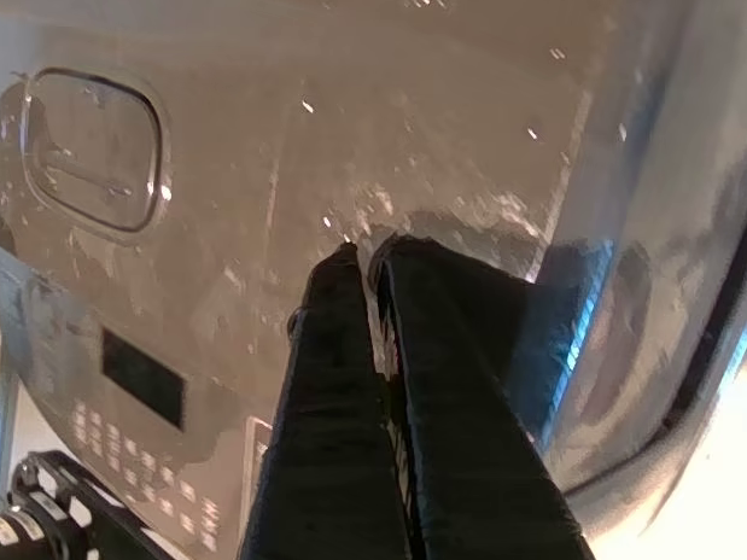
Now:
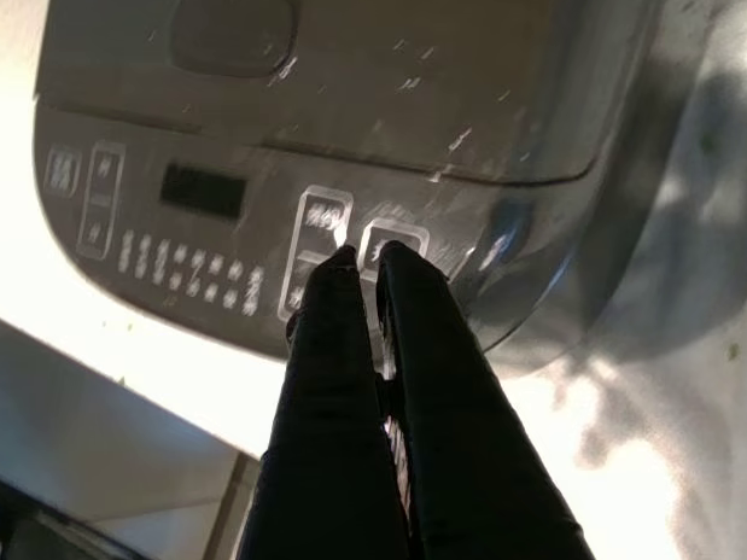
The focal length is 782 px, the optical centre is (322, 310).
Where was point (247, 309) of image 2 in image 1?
[208, 543]
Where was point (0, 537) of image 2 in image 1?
[96, 544]
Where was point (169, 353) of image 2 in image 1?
hidden
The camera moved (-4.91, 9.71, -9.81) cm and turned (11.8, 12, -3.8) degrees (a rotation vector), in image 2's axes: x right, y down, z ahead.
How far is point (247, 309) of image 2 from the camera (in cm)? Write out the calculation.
Match in image 1: (208, 543)
Lens distortion: small
Corrected for the turn = (208, 543) rotated by (-11.8, -12, 3.8) degrees = (-11, 739)
Shift in y = 739 − 309 = 430 px
Pixels from centre = 739 − 310 = 429 px
Depth = (focal length × move down − pixels from centre × move ahead) ÷ shift = (782 × 9.71 − 429 × (-9.81)) ÷ 430 = (7593.22 − (-4208.49)) ÷ 430 = 11801.71 ÷ 430 = 27.4 cm
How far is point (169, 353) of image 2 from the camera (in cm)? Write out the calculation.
Match in image 1: hidden, so can't triangulate
Depth ≈ 52.3 cm
